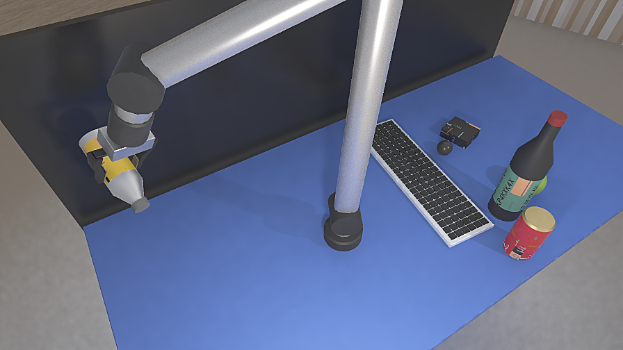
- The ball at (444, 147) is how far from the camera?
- 108.9 centimeters
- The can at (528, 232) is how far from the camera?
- 82.6 centimeters
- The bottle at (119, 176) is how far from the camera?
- 70.4 centimeters
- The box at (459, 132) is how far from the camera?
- 114.1 centimeters
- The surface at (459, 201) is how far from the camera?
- 98.9 centimeters
